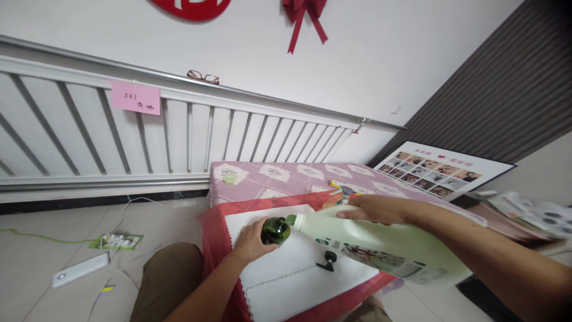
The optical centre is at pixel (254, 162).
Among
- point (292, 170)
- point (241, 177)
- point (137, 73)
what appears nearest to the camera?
point (137, 73)

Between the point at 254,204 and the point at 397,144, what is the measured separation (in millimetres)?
1777

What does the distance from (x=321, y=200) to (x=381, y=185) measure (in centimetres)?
67.4

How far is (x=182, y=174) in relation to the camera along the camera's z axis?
906 mm

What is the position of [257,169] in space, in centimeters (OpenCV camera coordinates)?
(1.6, 6.3, 89.6)

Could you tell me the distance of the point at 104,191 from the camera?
0.876m

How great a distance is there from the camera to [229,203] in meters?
0.565

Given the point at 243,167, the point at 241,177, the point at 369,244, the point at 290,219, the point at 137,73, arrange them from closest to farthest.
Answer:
the point at 369,244, the point at 290,219, the point at 137,73, the point at 241,177, the point at 243,167

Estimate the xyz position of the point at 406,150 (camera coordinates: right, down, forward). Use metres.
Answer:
(1.479, -0.149, 1.369)

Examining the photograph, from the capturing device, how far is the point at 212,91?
617 mm

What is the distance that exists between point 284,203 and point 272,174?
0.909 feet

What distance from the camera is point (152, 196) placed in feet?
3.338

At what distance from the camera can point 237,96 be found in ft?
2.200

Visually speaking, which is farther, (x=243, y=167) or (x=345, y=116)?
(x=345, y=116)

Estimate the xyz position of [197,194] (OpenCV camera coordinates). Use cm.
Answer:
(-49.2, 37.4, 120.4)

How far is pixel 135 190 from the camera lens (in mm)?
933

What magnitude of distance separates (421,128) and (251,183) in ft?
5.778

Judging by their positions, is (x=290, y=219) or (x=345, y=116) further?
(x=345, y=116)

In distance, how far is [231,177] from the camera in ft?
2.321

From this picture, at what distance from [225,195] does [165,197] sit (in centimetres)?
73.9

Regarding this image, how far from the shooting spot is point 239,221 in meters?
0.486

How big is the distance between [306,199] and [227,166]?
19.34 inches
